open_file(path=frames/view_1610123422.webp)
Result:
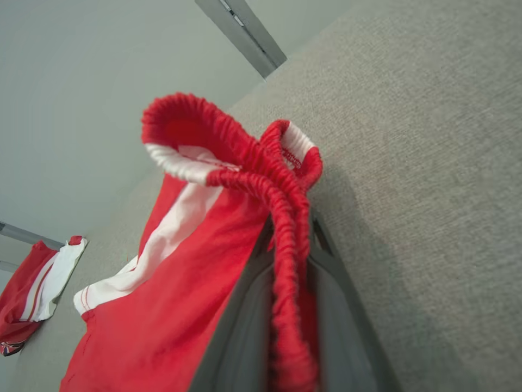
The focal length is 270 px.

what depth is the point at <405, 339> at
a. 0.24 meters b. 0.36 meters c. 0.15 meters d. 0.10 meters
d
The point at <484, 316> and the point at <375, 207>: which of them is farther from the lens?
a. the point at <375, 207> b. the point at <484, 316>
a
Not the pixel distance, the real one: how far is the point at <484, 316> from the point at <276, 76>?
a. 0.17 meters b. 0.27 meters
b
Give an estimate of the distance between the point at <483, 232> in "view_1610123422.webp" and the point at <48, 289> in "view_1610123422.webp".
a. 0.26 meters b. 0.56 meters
b
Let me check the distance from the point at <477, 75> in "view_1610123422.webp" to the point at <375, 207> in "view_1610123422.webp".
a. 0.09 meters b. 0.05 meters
a
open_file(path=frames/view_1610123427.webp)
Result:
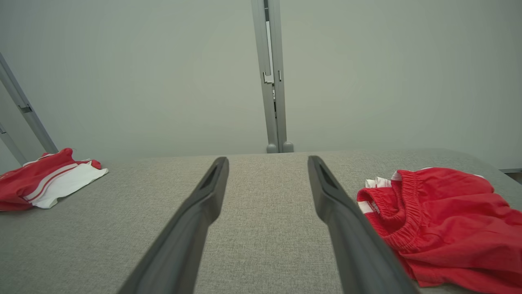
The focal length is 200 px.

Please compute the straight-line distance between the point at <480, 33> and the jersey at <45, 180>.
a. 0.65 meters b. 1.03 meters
b
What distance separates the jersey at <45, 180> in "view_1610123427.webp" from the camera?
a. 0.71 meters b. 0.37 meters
b
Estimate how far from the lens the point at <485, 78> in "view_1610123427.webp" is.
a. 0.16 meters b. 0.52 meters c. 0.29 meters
b
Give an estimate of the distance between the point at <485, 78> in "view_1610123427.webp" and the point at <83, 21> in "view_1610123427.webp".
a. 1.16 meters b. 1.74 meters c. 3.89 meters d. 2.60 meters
a
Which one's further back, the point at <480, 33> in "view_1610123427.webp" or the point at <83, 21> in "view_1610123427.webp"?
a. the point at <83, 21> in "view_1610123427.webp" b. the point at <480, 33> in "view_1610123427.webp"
a
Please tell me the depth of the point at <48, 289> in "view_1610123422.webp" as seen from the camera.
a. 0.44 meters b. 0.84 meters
a
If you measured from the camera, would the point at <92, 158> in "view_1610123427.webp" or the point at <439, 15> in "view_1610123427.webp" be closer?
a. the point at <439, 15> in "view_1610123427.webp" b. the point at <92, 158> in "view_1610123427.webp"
a
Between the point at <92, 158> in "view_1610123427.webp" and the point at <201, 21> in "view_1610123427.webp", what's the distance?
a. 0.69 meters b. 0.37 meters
a
